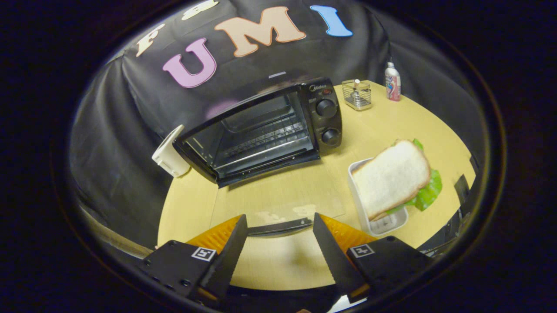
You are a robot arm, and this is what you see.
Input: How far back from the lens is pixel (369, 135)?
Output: 32.9 centimeters
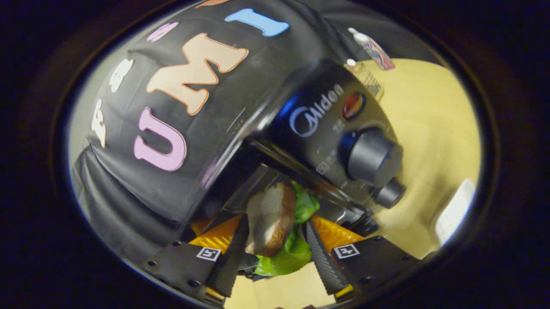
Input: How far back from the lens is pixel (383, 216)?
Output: 12.2 centimeters
